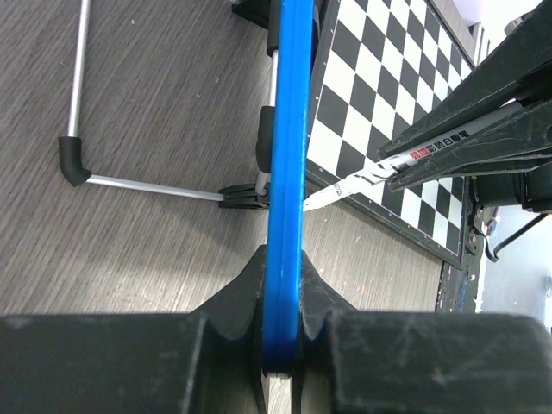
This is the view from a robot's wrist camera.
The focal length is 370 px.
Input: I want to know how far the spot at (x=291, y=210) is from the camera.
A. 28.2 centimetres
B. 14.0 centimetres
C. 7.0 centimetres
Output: C
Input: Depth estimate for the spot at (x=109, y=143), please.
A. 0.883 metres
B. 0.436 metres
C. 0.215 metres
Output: C
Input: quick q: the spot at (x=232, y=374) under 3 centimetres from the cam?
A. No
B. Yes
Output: A
